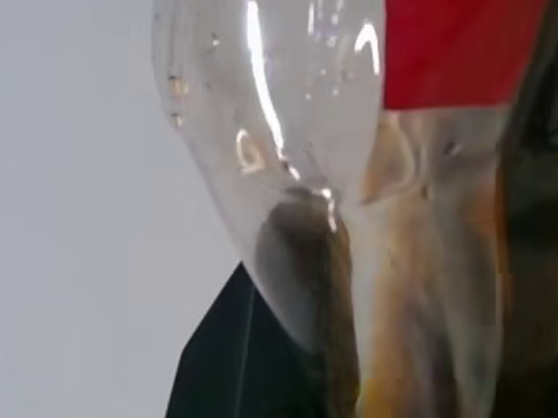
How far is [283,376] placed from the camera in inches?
2.68

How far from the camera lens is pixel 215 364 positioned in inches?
2.73

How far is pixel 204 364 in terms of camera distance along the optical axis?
0.228 feet

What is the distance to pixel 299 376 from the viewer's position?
0.07 meters

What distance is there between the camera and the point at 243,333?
0.237 ft

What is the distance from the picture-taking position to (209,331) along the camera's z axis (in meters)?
0.07
